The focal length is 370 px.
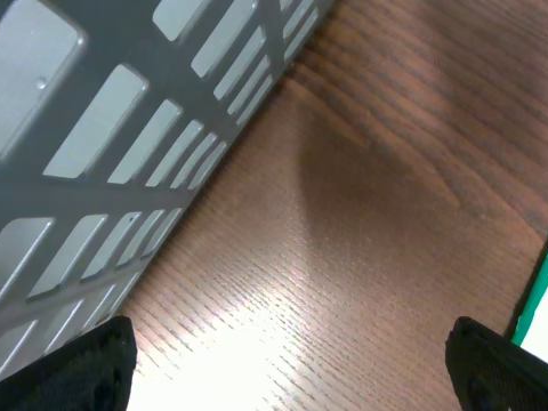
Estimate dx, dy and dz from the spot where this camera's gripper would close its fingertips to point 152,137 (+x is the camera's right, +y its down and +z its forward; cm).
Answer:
(-4.3, -5.6, 2.8)

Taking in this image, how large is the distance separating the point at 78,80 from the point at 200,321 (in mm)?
165

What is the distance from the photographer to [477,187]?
7.76 inches

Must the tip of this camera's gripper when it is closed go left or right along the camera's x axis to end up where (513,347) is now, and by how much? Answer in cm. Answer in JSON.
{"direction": "right", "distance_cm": 4.6}

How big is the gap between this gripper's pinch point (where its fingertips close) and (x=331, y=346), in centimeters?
12.1

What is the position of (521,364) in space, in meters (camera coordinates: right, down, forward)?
(0.046, 0.029, 0.066)

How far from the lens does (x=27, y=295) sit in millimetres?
117

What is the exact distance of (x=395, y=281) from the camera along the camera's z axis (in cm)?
20.1

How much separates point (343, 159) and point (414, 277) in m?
0.077

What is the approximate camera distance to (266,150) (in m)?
0.217

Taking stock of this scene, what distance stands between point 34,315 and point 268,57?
134mm

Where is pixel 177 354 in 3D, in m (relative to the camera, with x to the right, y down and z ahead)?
(-0.056, 0.087, 0.218)

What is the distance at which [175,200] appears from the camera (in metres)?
0.178

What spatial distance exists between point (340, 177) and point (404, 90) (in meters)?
0.061

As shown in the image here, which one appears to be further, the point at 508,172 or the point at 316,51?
the point at 316,51

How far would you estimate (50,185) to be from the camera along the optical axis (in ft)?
0.316

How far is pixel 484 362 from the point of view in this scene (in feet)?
0.248

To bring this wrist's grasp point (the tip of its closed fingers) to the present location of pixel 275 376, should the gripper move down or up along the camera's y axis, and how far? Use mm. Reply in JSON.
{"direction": "down", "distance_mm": 62}

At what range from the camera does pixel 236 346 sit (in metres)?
0.213

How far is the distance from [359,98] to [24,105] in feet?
0.663

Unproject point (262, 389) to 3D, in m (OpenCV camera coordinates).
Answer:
(-0.007, 0.104, 0.209)

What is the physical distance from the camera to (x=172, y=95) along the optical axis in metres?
0.118

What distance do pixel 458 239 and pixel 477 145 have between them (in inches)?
2.07
